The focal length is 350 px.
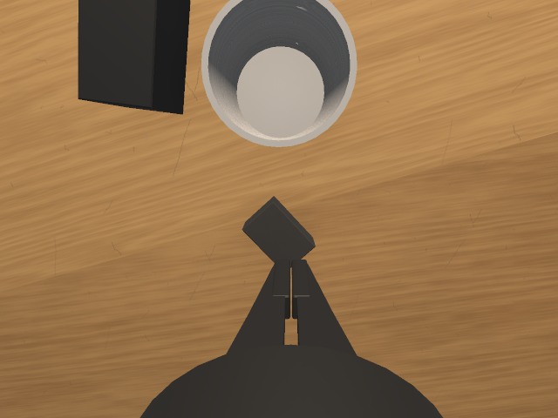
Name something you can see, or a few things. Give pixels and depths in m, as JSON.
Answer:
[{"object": "mug", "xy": [279, 69], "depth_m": 0.246}, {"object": "box", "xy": [133, 53], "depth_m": 0.188}, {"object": "block", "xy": [278, 232], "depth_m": 0.250}]

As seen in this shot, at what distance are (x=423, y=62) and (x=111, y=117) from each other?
0.748 feet

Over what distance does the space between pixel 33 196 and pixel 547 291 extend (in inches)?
16.26

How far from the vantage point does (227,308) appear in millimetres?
289

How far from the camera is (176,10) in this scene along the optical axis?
21.5 centimetres

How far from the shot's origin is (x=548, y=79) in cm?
24.9

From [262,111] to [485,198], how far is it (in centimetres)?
18.0

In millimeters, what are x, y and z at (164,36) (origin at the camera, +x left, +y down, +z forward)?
(65, -99, 200)

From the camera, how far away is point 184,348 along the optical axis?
29.8 centimetres

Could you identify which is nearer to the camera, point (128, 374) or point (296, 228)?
point (296, 228)

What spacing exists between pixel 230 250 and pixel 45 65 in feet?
0.618

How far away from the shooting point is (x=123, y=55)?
0.189 meters

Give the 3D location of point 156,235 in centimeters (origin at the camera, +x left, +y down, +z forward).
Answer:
(9.7, 2.1, 27.6)

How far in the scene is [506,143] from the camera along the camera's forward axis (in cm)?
25.9

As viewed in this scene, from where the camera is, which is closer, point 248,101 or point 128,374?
point 248,101

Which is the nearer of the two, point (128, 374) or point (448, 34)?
point (448, 34)

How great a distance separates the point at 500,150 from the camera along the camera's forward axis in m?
0.260

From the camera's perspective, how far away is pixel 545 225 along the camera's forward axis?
0.891 feet
